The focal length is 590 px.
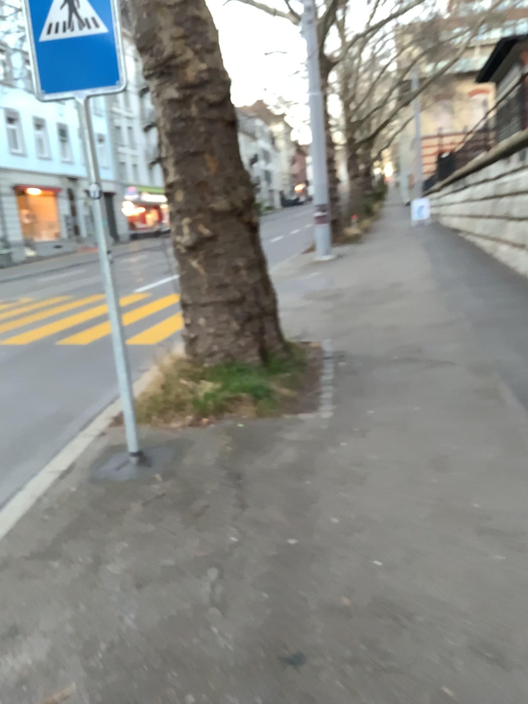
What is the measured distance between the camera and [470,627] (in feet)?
6.74

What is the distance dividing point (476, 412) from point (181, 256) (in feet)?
8.56

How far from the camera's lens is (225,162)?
485 cm

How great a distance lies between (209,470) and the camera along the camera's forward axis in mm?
3600

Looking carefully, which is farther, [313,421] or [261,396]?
[261,396]

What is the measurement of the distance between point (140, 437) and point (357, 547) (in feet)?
6.88

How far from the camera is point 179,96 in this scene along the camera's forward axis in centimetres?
464

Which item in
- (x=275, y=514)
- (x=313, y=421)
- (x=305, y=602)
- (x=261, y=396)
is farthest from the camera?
(x=261, y=396)

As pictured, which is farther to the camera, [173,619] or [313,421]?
[313,421]

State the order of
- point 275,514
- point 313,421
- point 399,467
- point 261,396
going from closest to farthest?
point 275,514 < point 399,467 < point 313,421 < point 261,396

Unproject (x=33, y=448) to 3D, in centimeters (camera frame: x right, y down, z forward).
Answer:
(-178, 80, 459)

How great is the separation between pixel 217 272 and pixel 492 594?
3.39 meters

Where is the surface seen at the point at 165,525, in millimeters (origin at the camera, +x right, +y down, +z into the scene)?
(-499, 924, 3025)

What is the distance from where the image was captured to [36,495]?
13.1ft

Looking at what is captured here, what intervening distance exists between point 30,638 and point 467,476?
2.18 m

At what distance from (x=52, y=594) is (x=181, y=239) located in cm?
304

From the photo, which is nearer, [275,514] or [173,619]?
[173,619]

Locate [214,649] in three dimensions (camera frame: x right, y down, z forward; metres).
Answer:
(-0.17, 1.09, 2.13)

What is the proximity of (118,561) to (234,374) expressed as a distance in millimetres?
2035

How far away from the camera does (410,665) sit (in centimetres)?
193

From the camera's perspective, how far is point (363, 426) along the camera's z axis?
3982mm

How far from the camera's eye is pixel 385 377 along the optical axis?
15.9 ft

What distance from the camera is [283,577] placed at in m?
2.47
